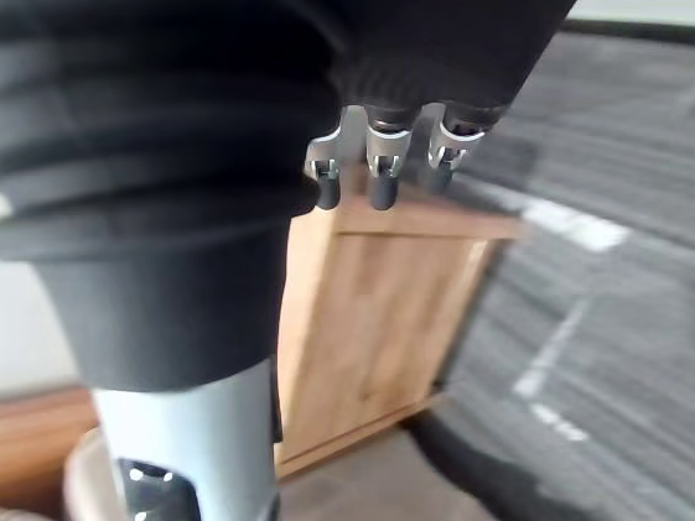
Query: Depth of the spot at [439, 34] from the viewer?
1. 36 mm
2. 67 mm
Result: 2. 67 mm
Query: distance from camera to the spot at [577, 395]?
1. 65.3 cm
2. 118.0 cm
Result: 1. 65.3 cm
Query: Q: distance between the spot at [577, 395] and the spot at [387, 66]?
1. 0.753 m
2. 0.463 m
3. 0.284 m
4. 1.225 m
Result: 1. 0.753 m
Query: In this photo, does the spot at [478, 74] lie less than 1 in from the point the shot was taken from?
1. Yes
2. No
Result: 2. No
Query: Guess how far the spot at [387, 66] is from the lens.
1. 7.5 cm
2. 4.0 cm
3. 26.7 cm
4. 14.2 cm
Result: 1. 7.5 cm
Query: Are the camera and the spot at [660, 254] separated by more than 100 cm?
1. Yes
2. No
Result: 2. No
